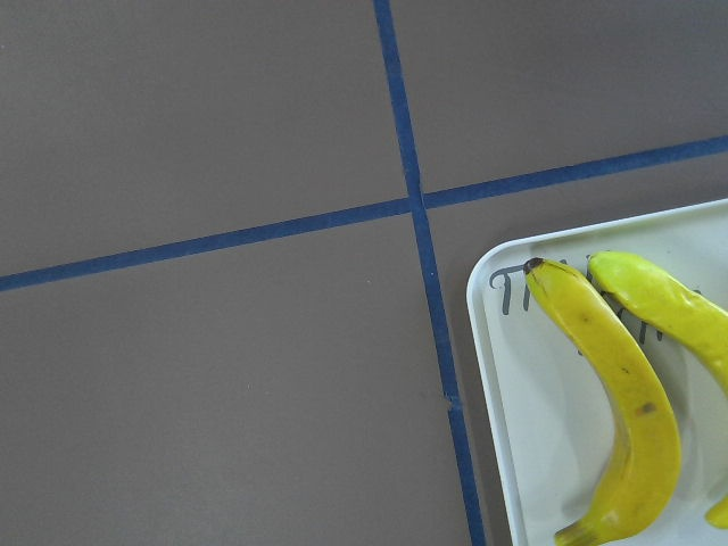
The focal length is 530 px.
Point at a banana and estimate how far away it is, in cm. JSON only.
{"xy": [640, 284], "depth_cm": 30.7}
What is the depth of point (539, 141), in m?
0.330
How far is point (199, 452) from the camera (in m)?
0.371
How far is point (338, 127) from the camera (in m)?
0.337
